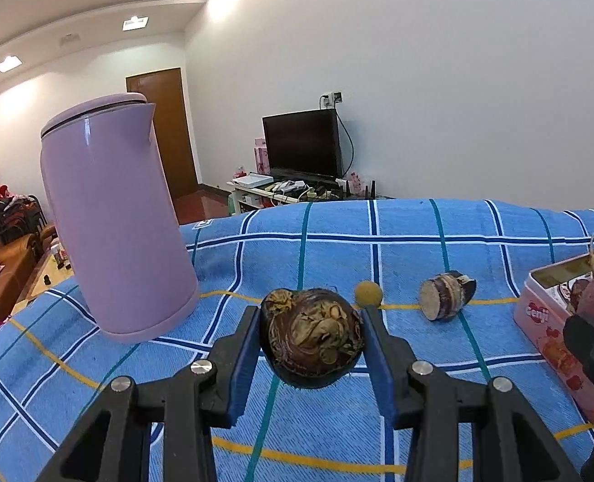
which is deeper the point at (222, 86) or the tall lilac kettle
Return JSON.
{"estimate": "point at (222, 86)"}
Please identify which of the dark brown rough fruit and the point at (288, 188) is nearest the camera. Return JSON.
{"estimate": "dark brown rough fruit"}
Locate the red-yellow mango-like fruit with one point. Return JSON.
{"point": null}
i need the depth for the small tan round fruit
(Unit: metres) Return JSON.
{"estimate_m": 0.247}
The point at (404, 221) to the point at (395, 57), how far in metres? Return JSON.
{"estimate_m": 1.364}
